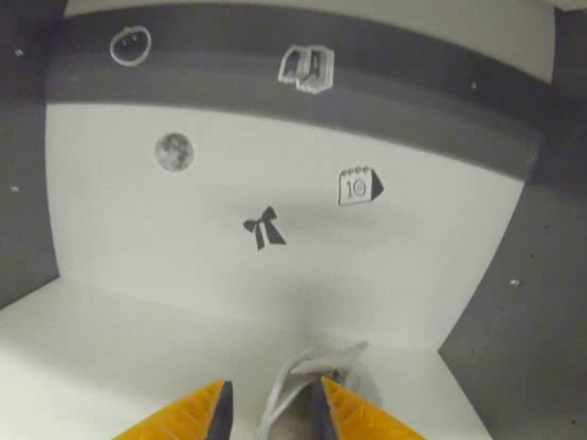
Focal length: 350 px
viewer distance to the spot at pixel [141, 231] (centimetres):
33.9
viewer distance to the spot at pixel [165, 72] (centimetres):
27.6
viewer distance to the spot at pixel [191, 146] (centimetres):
30.3
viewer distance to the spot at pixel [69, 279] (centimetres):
36.6
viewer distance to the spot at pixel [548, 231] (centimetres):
23.5
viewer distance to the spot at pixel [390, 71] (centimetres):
26.8
